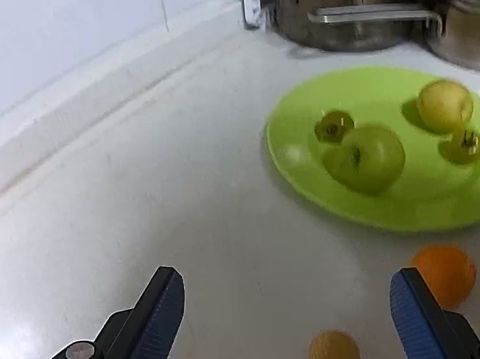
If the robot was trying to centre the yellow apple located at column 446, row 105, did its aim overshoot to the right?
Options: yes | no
no
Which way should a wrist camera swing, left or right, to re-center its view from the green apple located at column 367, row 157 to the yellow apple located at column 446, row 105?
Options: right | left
right
